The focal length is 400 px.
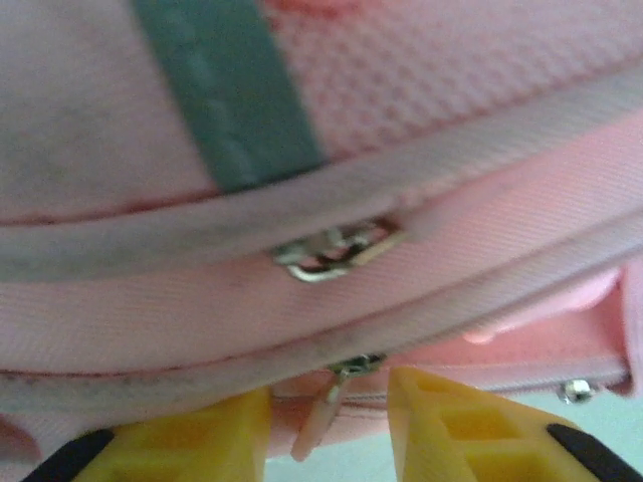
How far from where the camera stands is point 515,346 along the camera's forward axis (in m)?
0.101

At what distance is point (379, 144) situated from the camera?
52mm

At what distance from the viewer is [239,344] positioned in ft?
0.209

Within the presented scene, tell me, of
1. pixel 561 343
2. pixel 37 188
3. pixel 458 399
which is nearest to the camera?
pixel 37 188

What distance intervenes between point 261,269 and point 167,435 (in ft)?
0.107

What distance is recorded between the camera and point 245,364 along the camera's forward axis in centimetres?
6.4

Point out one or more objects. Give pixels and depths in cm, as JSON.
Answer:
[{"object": "zip", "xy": [337, 248], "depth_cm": 5.7}]

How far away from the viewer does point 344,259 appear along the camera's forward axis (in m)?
0.058

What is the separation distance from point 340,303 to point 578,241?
0.043 metres

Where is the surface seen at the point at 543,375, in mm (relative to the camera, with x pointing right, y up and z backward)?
(59, -36, -104)

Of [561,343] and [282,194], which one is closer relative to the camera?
[282,194]

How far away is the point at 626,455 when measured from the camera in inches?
6.25

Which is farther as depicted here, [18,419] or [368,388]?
[368,388]

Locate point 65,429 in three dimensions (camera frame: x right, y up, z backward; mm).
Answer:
(-43, -31, -65)

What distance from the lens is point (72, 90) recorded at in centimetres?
4.9

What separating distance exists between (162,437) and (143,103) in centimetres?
5.1

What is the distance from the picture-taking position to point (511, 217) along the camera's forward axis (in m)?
0.061

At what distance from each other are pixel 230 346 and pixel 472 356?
0.064m
